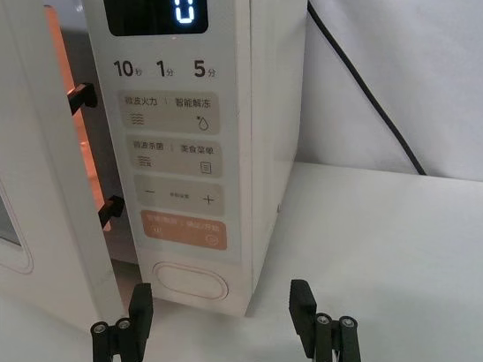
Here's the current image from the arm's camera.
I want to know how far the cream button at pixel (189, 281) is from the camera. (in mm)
249 millimeters
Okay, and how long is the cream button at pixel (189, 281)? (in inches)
2.2 inches
